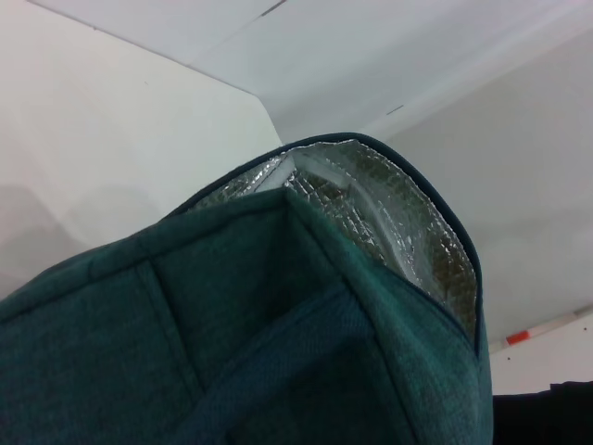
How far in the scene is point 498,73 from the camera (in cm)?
132.2

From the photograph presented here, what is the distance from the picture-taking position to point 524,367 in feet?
5.197

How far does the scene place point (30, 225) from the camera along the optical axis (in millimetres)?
316

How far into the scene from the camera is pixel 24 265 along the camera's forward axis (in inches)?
11.78

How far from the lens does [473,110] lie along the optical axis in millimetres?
1404

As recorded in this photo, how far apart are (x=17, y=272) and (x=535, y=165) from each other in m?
1.369

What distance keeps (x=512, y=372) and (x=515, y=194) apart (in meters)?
0.511

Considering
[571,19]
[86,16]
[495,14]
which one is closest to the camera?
[86,16]

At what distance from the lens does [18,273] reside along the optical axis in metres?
0.294

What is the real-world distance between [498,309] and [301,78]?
1.058 metres

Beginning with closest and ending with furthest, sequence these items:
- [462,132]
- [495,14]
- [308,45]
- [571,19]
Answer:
[308,45], [495,14], [571,19], [462,132]

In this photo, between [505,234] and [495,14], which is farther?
[505,234]

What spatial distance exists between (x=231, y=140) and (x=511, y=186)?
101.8 centimetres

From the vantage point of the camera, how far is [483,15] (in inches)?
34.87

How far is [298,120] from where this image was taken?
100.0 cm

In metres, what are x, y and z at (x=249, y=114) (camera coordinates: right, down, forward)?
(-0.056, -0.150, 0.766)

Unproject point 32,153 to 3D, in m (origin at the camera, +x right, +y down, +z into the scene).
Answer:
(-0.156, -0.044, 0.345)

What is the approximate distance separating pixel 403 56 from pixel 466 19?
4.16 inches

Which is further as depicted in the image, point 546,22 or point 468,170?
point 468,170

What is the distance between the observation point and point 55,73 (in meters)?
0.406

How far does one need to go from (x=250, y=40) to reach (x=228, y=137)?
11.1cm

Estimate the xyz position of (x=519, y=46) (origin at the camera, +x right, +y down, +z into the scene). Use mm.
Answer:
(464, -363, 1158)

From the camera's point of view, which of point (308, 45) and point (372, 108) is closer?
point (308, 45)
